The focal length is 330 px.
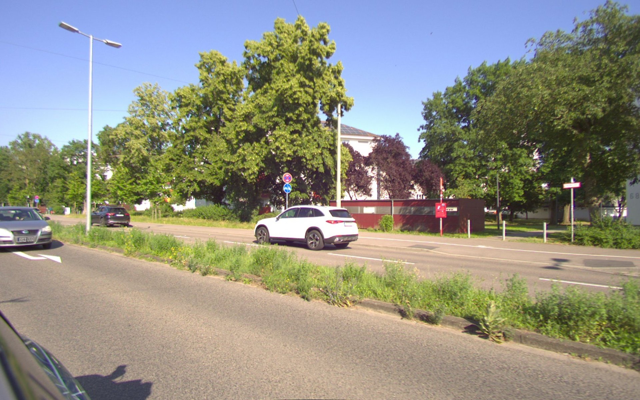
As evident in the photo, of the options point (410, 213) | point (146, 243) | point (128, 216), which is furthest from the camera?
point (128, 216)

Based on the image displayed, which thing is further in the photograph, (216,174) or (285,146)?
(216,174)

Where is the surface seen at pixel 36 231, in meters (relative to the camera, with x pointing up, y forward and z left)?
(-1.12, 11.86, 9.92)

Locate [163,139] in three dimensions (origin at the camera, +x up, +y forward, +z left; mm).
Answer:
(7843, 44914, 20449)

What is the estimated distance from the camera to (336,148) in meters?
26.1

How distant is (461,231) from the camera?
21.0m

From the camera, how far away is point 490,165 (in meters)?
44.2

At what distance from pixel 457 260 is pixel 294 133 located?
64.3 ft

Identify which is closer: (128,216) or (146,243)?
(146,243)

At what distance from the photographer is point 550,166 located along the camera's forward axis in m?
43.8

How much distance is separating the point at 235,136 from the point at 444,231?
1695cm

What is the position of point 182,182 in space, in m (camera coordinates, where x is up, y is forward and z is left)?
(1.72, 35.08, 14.02)

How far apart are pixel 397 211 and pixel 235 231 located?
37.7ft

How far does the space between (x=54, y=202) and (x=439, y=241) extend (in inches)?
3304

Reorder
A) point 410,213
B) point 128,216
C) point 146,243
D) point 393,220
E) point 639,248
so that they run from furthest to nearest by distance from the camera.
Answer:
point 128,216
point 410,213
point 393,220
point 639,248
point 146,243

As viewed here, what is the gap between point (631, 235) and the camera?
12844 millimetres

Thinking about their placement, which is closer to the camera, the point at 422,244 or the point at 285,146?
the point at 422,244

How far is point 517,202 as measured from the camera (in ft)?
172

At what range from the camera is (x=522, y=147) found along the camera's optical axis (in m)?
47.5

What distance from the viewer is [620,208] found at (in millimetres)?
58439

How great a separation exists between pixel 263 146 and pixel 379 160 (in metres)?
14.6

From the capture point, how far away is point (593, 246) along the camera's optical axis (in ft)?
43.3

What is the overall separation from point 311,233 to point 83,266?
22.7 feet
